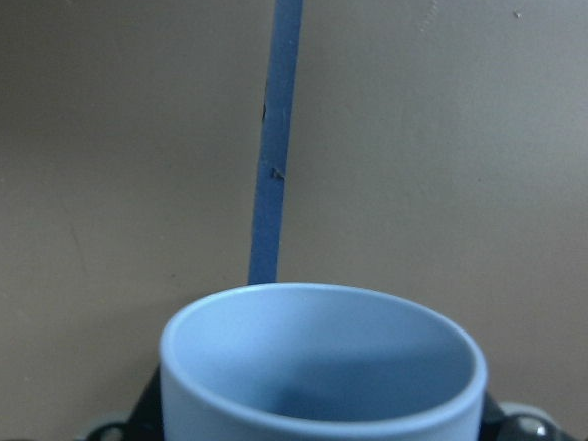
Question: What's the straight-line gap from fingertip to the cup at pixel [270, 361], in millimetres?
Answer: 29mm.

